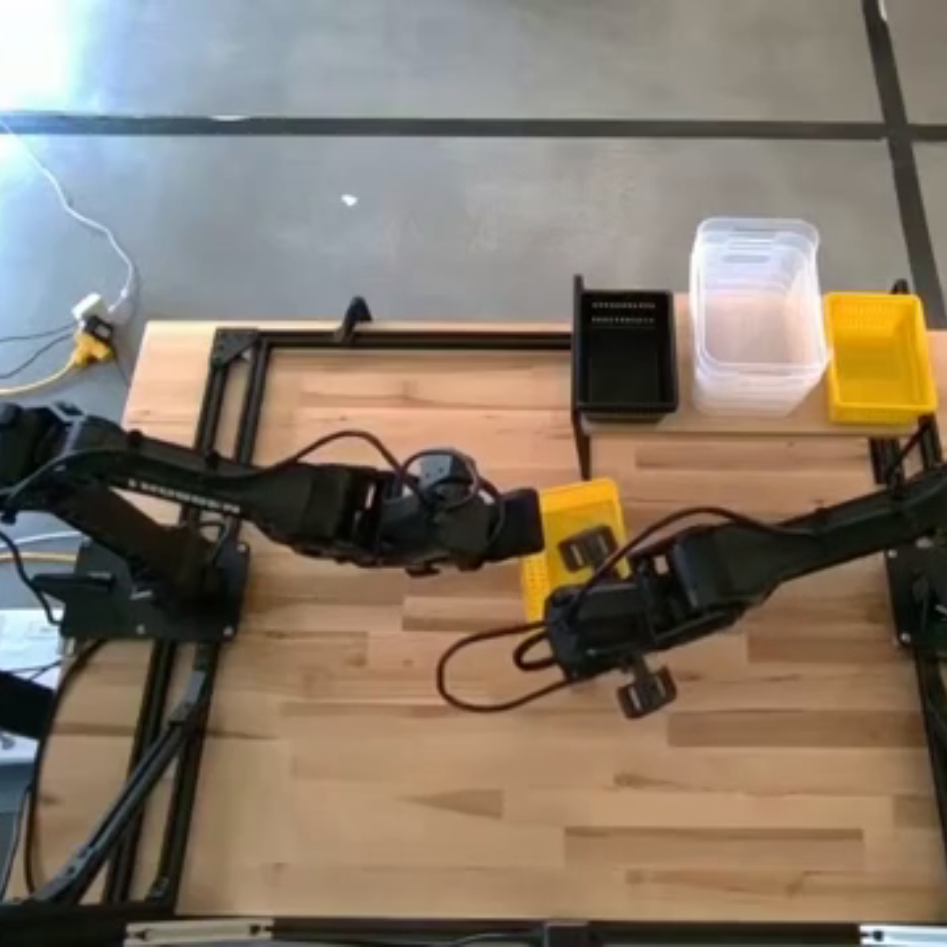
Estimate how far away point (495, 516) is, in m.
0.794
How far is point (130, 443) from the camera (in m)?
0.669
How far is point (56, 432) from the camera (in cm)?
70.4
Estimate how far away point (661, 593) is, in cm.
66.9
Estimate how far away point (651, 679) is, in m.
0.787
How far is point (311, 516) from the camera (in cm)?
69.8
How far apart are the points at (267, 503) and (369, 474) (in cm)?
8.9
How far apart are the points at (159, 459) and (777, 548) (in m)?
0.495
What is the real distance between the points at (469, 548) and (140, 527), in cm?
33.6
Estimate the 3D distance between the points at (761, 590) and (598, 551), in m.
0.204
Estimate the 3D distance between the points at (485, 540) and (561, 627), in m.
0.169
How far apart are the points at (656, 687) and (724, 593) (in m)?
0.196
